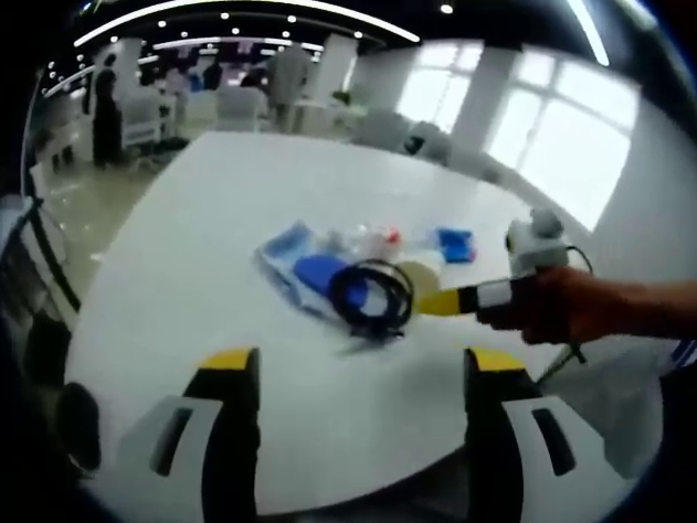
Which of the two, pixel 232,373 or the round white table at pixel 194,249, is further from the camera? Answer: round white table at pixel 194,249
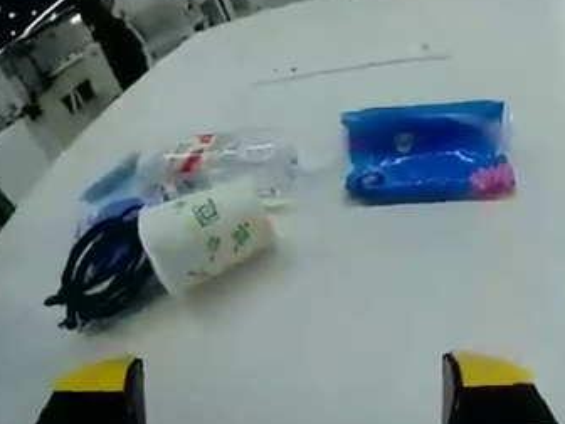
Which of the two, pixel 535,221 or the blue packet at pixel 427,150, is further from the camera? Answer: blue packet at pixel 427,150
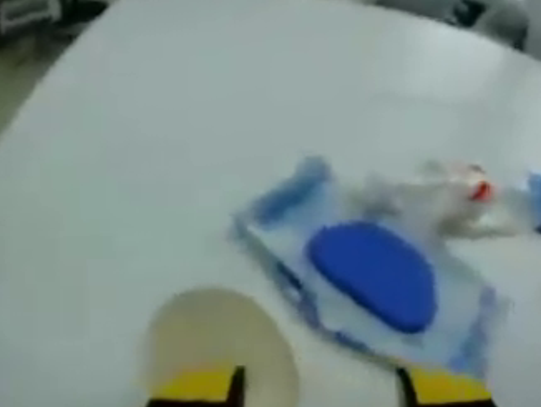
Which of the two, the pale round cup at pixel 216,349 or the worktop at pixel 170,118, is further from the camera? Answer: worktop
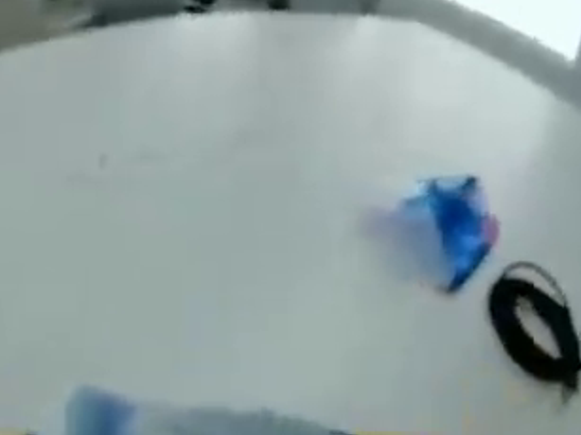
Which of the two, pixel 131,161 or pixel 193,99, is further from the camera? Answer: pixel 193,99
